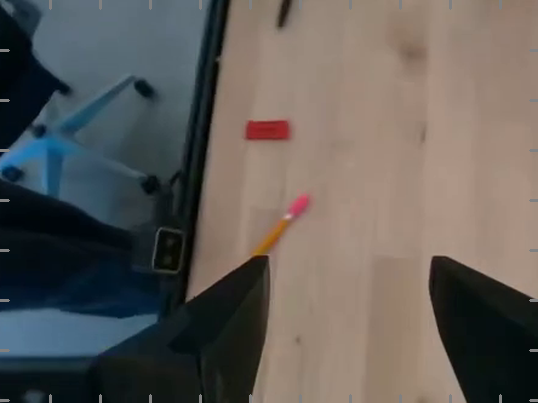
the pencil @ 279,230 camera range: 40.4 centimetres
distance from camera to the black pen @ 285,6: 45.8 centimetres
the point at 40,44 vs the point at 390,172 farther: the point at 40,44
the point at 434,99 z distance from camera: 38.4 centimetres
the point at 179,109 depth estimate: 147.4 centimetres
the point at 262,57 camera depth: 45.9 centimetres
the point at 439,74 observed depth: 38.7 centimetres
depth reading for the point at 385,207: 37.7 centimetres
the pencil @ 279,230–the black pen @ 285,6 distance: 26.3 centimetres
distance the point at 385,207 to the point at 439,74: 15.0 centimetres
